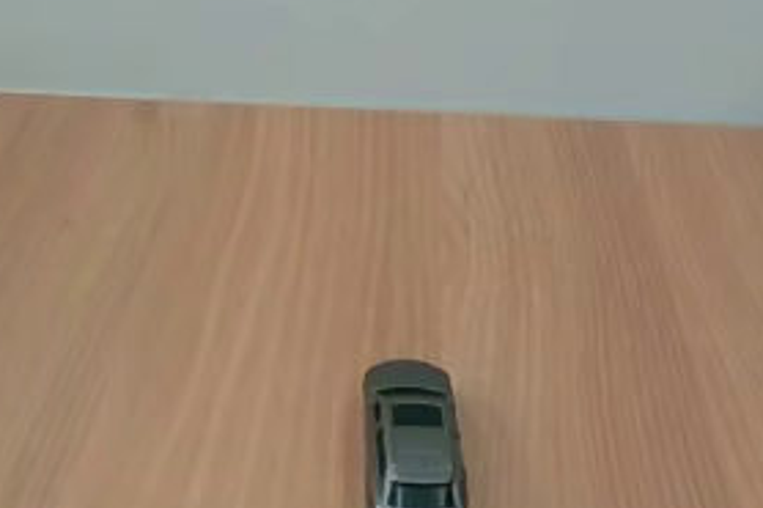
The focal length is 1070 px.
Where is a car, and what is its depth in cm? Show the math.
Pixel: (418, 484)
Opposite edges: (365, 456), (458, 453)
Apparent size = √((458 - 365)² + (456 - 453)²) = 93 px
Actual size ≈ 2.5 cm
Distance = focal length × actual size / apparent size = 1070 × 2.5 / 93 = 28.8 cm
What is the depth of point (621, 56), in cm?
48.0
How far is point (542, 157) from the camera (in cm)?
46.1
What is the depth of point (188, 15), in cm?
46.1
